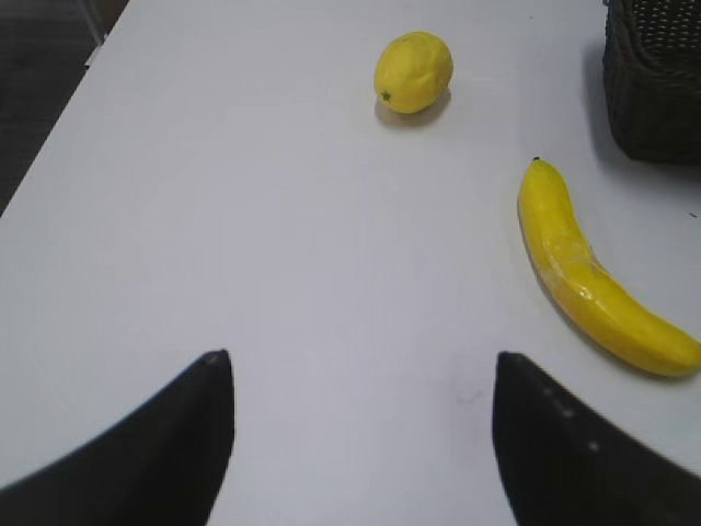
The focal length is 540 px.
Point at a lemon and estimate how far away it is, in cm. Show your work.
Position in the image: (413, 71)
Opposite edges: (382, 104), (444, 42)
Size in the image = √((444 - 382)² + (104 - 42)²) = 88 px
True size ≈ 7.3 cm
Depth = focal length × true size / size in the image = 540 × 7.3 / 88 = 44.8 cm
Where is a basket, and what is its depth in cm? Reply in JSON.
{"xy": [657, 77], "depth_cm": 39.8}
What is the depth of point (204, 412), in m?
0.10
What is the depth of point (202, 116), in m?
0.53
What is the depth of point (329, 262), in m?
0.43
